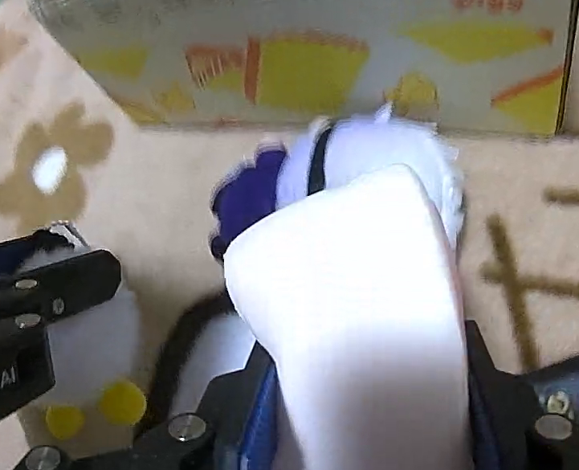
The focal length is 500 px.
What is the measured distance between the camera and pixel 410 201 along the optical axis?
0.096m

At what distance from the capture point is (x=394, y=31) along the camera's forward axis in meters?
0.165

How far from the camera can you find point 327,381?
0.299ft

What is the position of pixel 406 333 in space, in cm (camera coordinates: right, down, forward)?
(2.1, 1.8, 8.8)

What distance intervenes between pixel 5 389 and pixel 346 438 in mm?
77

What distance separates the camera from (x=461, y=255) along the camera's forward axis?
0.619 ft

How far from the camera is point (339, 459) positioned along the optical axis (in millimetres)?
89

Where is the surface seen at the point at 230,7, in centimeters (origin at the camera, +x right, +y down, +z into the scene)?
(-2.5, -8.5, 17.4)

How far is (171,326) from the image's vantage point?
0.227 meters

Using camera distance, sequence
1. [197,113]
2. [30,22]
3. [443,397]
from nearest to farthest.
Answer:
[443,397] → [197,113] → [30,22]

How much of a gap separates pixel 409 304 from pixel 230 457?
4.3cm

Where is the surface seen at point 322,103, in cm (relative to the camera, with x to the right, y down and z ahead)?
(1.4, -5.9, 21.9)

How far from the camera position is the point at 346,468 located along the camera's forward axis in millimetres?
89

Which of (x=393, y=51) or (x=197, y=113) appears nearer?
(x=393, y=51)

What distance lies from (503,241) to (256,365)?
0.416 feet

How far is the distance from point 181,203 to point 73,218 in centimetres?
8.1

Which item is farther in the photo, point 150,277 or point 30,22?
point 30,22

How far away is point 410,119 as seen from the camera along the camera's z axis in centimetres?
21.1

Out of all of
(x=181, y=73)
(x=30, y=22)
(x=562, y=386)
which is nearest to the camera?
(x=562, y=386)

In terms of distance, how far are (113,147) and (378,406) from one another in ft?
0.850

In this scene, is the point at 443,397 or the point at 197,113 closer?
the point at 443,397

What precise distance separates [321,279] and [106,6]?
0.165 metres

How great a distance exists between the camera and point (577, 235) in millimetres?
171
